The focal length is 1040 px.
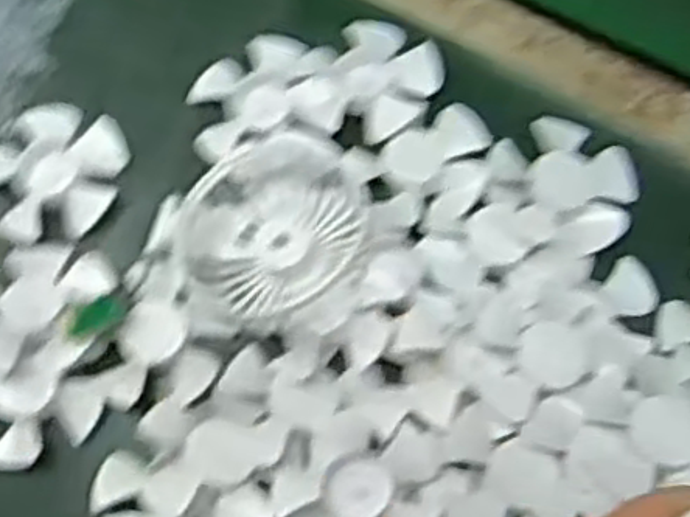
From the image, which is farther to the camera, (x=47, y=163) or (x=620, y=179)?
(x=47, y=163)

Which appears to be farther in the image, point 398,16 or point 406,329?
point 398,16

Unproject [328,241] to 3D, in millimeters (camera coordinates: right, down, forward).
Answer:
(-7, -8, 481)

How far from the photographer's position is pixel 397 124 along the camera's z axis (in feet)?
1.705

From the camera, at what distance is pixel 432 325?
0.467 m

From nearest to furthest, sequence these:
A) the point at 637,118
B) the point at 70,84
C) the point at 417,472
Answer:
the point at 417,472 < the point at 637,118 < the point at 70,84

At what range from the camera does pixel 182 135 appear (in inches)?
21.44

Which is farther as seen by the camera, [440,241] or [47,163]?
[47,163]

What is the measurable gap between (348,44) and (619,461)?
0.258m

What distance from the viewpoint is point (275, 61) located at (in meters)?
0.547

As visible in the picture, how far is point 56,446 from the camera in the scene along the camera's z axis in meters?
0.497

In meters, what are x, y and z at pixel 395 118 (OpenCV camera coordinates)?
(0.026, -0.069, 0.521)

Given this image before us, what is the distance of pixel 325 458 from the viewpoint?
46.6cm

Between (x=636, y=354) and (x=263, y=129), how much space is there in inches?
8.50

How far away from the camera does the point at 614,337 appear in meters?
0.462

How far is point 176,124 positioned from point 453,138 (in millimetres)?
142

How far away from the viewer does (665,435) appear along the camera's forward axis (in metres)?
0.415

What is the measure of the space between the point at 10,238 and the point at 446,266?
218mm

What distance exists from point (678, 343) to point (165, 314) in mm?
239

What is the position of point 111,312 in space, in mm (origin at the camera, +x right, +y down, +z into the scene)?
(-109, 26, 508)

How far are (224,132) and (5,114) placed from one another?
0.118 meters

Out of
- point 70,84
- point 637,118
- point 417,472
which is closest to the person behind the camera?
point 417,472

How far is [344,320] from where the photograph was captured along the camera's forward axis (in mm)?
472
